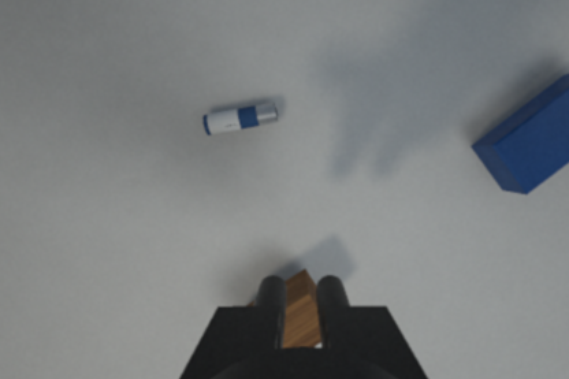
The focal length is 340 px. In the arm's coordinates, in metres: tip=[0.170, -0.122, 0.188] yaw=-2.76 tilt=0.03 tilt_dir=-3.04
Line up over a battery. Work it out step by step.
Battery: at (240, 118)
Going straight down, the gripper lands at: (297, 243)
Error right in the picture ~ -0.039 m
Error up in the picture ~ 0.091 m
Picture right, in the arm's axes = (cos(yaw), sin(yaw)) = (cos(-2.76), sin(-2.76)) = (-0.928, -0.372)
Picture up, in the arm's axes = (-sin(yaw), cos(yaw)) = (0.372, -0.928)
Move = error right * picture right + error up * picture up = -0.039 * (-0.928, -0.372) + 0.091 * (0.372, -0.928) = (0.070, -0.070) m
Goal = tip + move = (0.170, -0.122) + (0.070, -0.070) = (0.240, -0.192) m
Distance to move = sqrt(0.070**2 + (-0.070)**2) = 0.099 m
Lined up before the move (within 0.02 m)? 0.099 >= 0.02, so no
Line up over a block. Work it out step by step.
Block: at (550, 130)
Going straight down, the gripper lands at: (297, 243)
Error right in the picture ~ 0.164 m
Error up in the picture ~ 0.082 m
Picture right, in the arm's axes = (cos(yaw), sin(yaw)) = (cos(-2.76), sin(-2.76)) = (-0.928, -0.372)
Picture up, in the arm's axes = (-sin(yaw), cos(yaw)) = (0.372, -0.928)
Move = error right * picture right + error up * picture up = 0.164 * (-0.928, -0.372) + 0.082 * (0.372, -0.928) = (-0.122, -0.137) m
Goal = tip + move = (0.170, -0.122) + (-0.122, -0.137) = (0.048, -0.259) m
Distance to move = sqrt((-0.122)**2 + (-0.137)**2) = 0.183 m
Lined up before the move (within 0.02 m)? 0.183 >= 0.02, so no
